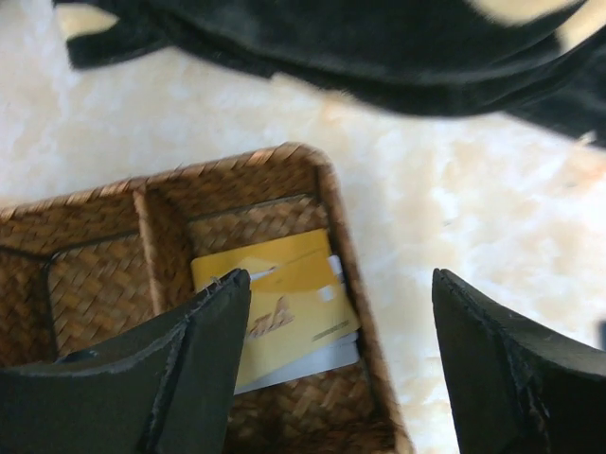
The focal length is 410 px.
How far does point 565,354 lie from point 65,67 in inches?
14.25

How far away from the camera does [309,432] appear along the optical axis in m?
0.247

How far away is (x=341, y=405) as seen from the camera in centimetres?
24.9

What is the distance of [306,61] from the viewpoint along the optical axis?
0.805 ft

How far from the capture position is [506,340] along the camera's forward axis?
0.081 meters

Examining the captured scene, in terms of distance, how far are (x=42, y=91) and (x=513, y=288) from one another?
36.5cm

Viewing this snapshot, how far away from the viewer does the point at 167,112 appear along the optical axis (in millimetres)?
307

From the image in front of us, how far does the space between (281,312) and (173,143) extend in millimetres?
147

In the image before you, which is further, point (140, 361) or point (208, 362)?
point (208, 362)

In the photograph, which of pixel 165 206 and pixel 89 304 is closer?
pixel 165 206

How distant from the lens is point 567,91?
0.956ft

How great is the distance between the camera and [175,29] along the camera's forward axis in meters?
0.293

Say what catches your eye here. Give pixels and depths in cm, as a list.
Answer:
- basket (244, 175): 22.5 cm

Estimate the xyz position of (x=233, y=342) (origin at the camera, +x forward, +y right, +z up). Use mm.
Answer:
(129, -21, -36)

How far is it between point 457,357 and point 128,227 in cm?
22.1

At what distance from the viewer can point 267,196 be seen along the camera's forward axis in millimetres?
269

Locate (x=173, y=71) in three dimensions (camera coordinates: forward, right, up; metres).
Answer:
(0.315, -0.096, 0.117)
